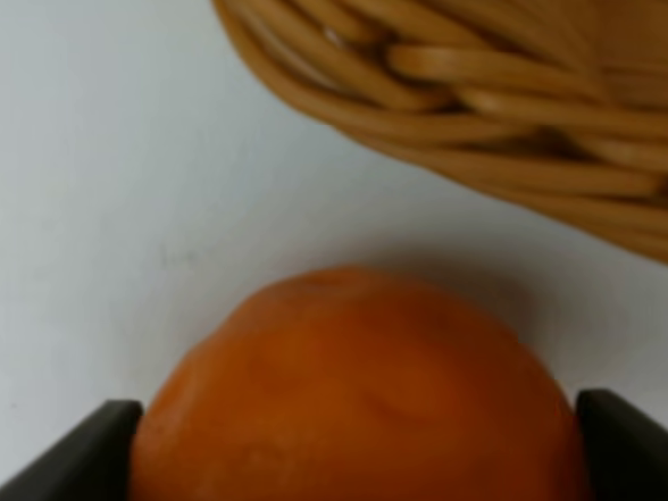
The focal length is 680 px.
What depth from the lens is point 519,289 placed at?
13.5cm

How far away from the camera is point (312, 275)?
0.386 ft

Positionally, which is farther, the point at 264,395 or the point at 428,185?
the point at 428,185

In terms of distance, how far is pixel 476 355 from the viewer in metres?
0.094

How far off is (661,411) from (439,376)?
76mm

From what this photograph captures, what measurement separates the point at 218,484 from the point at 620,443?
56 millimetres

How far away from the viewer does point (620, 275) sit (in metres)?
0.135

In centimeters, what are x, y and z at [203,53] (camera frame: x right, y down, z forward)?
(-2.4, -3.6, 12.7)

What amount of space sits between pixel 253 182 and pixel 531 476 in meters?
0.073

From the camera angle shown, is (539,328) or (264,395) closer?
(264,395)

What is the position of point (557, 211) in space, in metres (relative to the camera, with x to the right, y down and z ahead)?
(0.020, -0.004, 0.063)

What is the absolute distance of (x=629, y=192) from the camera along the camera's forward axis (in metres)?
0.061

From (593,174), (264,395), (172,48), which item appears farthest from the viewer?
(172,48)

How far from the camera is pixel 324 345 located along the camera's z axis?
3.60 inches

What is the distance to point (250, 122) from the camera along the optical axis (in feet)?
0.423

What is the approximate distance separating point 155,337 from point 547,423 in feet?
0.251

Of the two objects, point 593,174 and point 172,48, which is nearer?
point 593,174

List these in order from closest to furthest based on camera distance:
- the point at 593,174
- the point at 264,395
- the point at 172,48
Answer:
the point at 593,174 → the point at 264,395 → the point at 172,48

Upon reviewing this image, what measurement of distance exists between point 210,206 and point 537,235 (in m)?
0.064

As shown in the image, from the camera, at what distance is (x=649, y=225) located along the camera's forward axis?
6.3cm

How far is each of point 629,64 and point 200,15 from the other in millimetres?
78

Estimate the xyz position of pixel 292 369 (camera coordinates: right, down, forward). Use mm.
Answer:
(-5, 16, 90)

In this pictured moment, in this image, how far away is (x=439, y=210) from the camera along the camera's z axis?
132 mm
